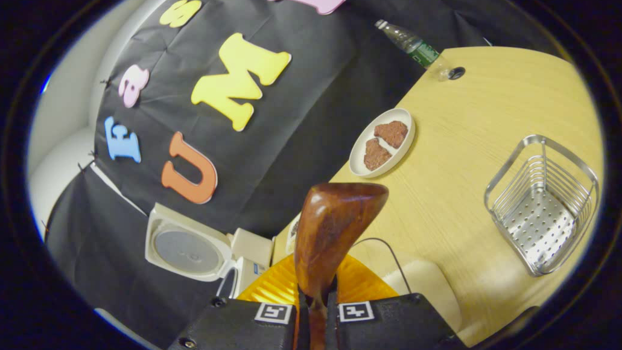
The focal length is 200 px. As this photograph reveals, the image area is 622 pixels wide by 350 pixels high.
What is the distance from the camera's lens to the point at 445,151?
27.5 centimetres

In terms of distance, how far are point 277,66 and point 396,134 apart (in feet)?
1.533

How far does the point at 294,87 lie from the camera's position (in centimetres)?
59.0

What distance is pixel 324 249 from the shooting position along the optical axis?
76mm

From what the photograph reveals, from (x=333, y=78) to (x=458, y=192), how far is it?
53.7 cm

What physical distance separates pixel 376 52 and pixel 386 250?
65.2cm

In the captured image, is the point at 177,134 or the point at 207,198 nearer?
the point at 177,134

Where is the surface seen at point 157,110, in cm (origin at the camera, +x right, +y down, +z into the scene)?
(-63.5, -29.8, 57.1)

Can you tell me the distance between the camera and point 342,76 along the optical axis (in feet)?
1.819

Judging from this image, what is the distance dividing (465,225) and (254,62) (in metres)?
0.751

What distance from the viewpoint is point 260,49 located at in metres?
0.529

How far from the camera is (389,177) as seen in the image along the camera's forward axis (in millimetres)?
380

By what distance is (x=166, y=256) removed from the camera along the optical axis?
1.231 ft

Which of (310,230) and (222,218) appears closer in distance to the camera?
(310,230)

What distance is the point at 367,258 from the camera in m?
0.290

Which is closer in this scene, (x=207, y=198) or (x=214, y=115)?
(x=214, y=115)

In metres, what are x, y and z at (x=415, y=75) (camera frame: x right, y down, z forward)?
(0.370, -0.398, 0.529)

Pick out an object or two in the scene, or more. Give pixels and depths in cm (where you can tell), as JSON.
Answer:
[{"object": "wooden spoon", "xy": [332, 236], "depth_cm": 7.4}, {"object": "plate", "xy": [383, 143], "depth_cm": 44.9}, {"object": "table", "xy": [499, 103]}]
